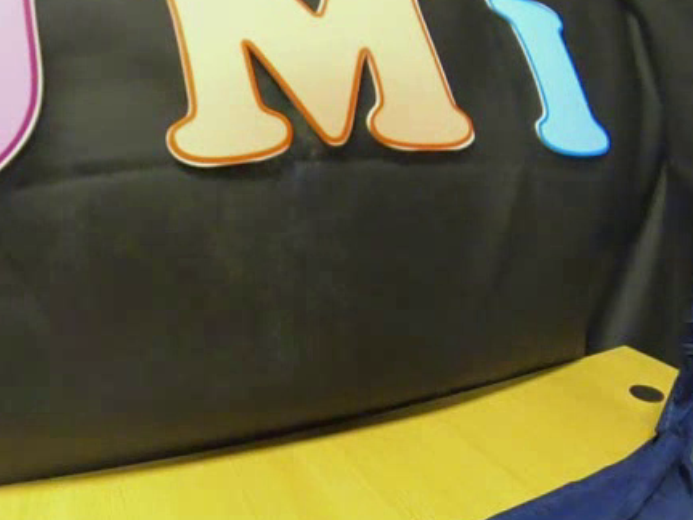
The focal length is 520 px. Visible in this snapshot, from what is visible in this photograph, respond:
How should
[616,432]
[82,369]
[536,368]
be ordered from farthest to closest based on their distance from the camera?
[536,368], [616,432], [82,369]

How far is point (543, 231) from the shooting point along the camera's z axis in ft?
2.182

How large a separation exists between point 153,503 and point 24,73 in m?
0.465

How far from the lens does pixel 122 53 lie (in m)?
0.391

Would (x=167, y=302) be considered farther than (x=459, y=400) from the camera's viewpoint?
No

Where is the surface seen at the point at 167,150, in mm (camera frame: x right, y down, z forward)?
(-145, -113, 420)

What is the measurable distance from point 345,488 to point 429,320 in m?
0.237

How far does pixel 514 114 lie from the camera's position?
0.621 m

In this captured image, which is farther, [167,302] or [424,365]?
[424,365]

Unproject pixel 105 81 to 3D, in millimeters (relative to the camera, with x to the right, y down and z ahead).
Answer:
(-186, -186, 386)

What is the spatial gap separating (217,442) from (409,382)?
240mm

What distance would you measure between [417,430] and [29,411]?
42.2 cm

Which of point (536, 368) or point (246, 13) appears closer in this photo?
point (246, 13)

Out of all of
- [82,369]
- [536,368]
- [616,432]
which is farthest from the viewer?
[536,368]

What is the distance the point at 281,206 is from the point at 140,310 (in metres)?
0.171

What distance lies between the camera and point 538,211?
0.654 metres

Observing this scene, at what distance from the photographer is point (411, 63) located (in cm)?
54.1

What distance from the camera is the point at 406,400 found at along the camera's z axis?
1.970 feet

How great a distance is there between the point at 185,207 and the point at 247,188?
0.201 feet

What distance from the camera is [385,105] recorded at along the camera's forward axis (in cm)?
52.7

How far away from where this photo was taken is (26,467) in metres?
0.405

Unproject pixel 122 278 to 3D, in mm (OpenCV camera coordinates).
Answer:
(-192, 14, 417)

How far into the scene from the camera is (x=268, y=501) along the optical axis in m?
0.422
